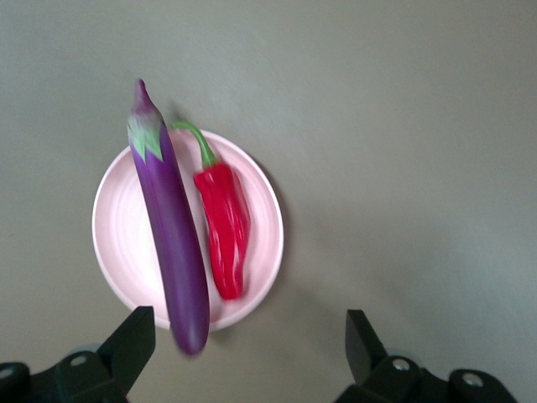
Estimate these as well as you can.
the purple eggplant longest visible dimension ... 25.2 centimeters
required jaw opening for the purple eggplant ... 3.7 centimeters
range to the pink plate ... 34.5 centimeters
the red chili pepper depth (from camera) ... 29.8 centimeters
